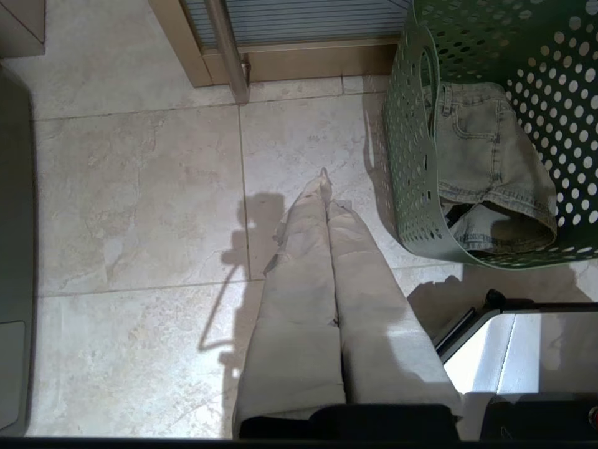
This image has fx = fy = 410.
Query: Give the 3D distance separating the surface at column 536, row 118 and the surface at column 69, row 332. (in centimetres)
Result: 87.8 centimetres
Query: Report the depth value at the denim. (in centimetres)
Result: 67.6 centimetres
